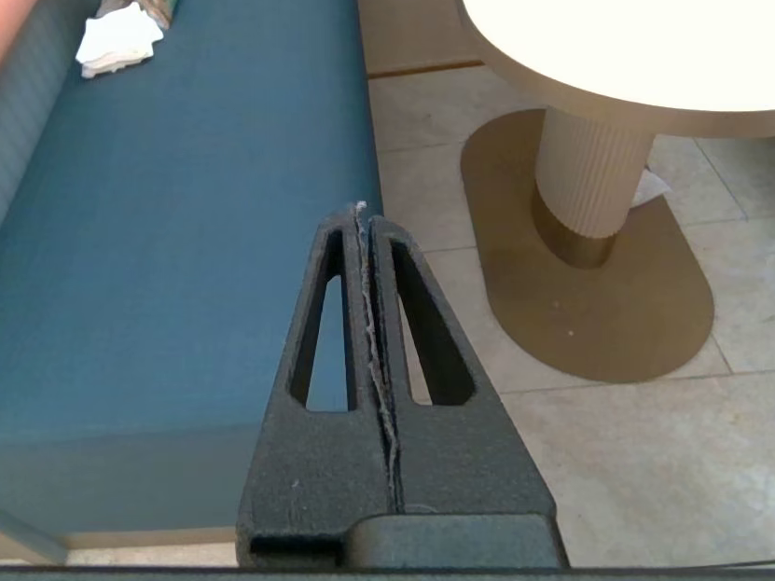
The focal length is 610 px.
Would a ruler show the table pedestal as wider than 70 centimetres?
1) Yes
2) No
2)
